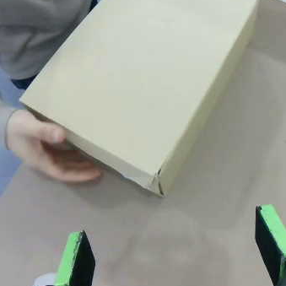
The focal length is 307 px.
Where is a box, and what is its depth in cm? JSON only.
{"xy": [148, 64], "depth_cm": 38.8}
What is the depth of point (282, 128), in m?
0.464
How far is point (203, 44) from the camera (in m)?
0.395
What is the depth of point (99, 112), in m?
0.366
